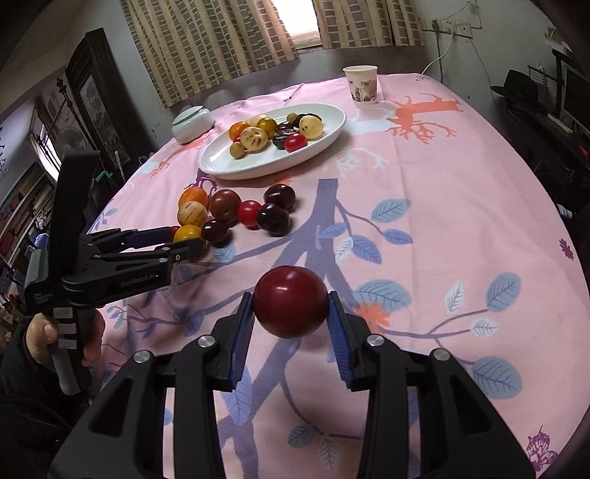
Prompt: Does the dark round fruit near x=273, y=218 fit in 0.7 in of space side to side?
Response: No

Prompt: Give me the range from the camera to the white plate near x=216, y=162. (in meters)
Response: About 0.37 m

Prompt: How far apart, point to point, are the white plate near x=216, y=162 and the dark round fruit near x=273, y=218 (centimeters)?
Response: About 23 cm

